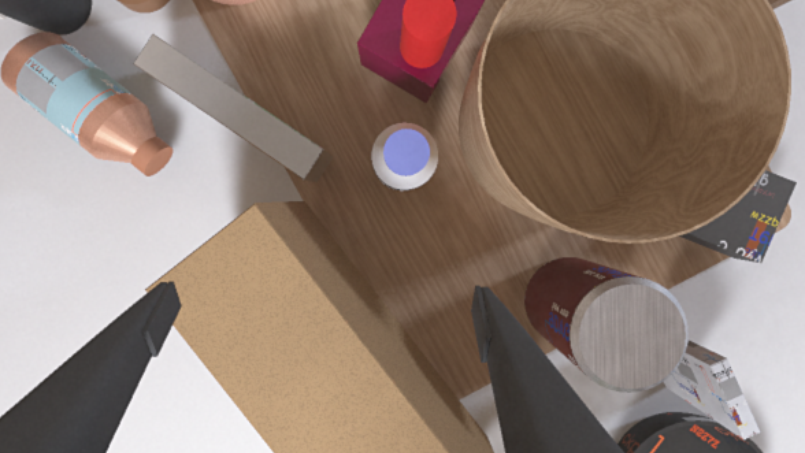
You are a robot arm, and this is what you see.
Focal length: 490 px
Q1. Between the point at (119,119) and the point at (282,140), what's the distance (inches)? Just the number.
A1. 5

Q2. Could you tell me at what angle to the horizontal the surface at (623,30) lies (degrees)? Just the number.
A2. 85

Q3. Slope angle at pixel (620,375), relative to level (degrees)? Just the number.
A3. 0

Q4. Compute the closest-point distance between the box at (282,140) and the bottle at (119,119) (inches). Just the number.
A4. 1

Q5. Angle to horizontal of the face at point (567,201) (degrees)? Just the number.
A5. 0

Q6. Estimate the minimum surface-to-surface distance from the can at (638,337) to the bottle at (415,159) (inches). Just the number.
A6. 5

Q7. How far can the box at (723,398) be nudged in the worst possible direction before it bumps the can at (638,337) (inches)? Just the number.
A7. 1

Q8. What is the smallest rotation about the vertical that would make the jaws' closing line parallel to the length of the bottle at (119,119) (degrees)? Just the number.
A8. 38

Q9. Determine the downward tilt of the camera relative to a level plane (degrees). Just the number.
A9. 86

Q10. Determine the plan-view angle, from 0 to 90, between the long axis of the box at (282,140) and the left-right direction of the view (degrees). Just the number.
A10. 34

